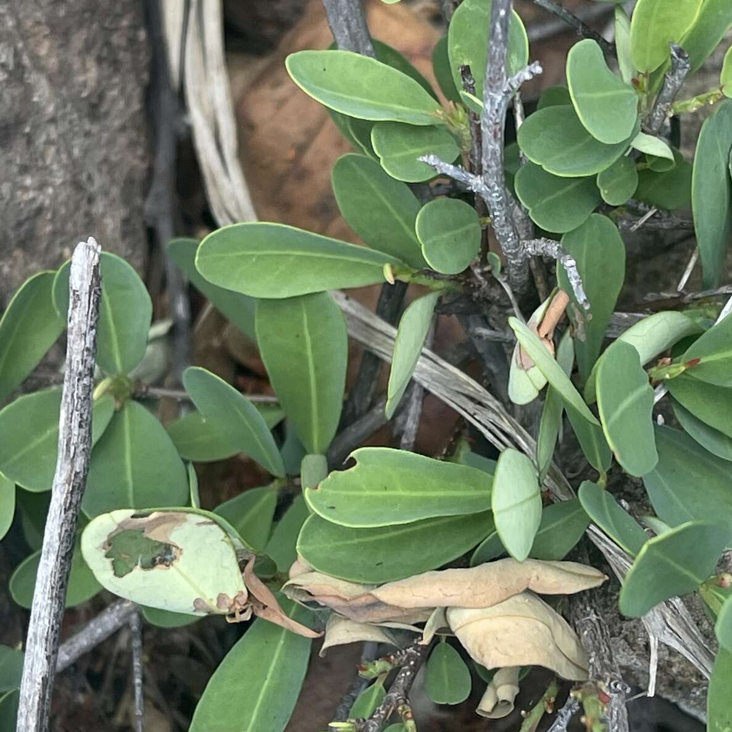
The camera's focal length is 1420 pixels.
Between the surface at <306, 181> and the surface at <729, 444>, the one more in the foreground is the surface at <729, 444>.
In this photo, of the surface at <182, 549> and the surface at <268, 7>, the more distant one is the surface at <268, 7>.
The depth of the curled dry leaf at <519, 636> is 30 cm.
Taking depth into account, the curled dry leaf at <519, 636> and the surface at <306, 181> are 18 cm apart.
